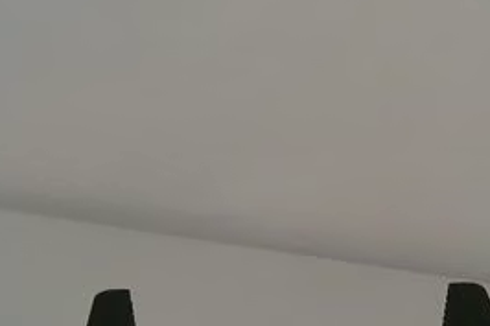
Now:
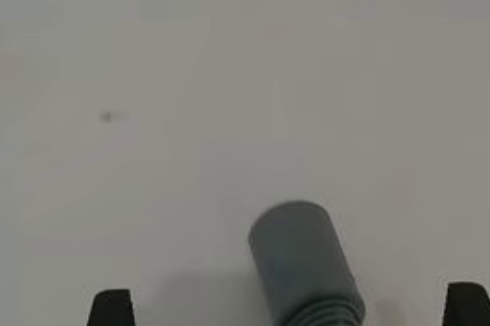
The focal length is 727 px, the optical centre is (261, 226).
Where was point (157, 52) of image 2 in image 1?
out of view
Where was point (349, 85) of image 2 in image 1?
out of view
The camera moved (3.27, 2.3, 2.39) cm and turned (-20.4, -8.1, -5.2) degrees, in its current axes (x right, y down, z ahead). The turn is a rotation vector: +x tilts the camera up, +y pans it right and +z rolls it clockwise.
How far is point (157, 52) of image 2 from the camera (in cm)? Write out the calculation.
In image 1: out of view, so can't triangulate
Depth ≈ 28.7 cm
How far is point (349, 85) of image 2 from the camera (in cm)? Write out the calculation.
In image 1: out of view, so can't triangulate
Depth ≈ 27.3 cm
